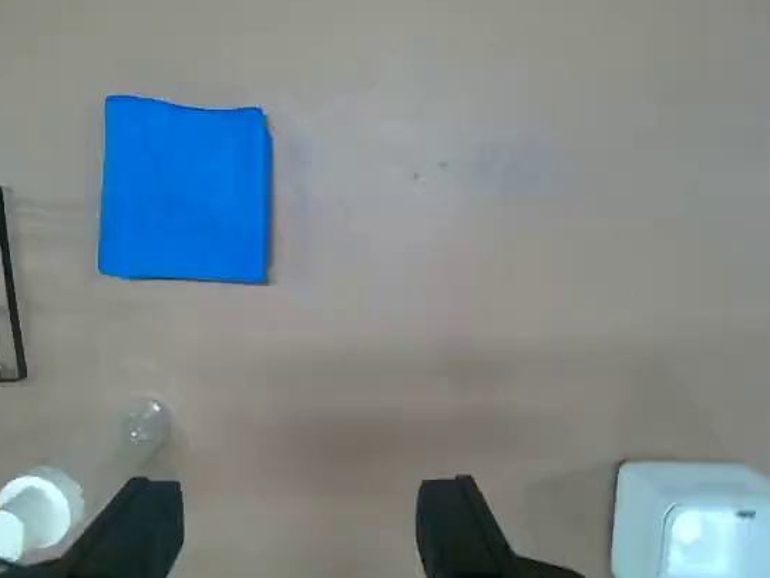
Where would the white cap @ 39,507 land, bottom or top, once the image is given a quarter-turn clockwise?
top

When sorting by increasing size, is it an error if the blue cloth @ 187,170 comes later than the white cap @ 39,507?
no

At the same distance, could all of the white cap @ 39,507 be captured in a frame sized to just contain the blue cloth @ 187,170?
yes

